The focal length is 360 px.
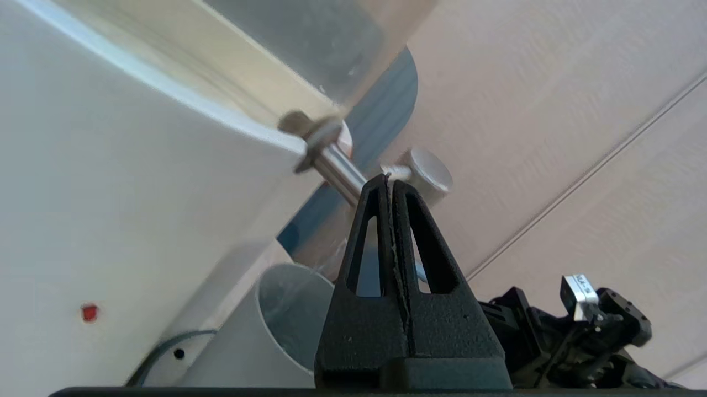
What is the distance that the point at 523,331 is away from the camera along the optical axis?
36.2 centimetres

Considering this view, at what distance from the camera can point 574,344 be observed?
35.3 cm

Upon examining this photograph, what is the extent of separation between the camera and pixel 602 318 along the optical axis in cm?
33.4

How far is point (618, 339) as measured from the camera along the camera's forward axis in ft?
1.121

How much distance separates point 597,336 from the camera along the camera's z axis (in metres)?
0.347

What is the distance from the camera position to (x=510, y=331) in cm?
35.9

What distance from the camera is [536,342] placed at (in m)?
0.349
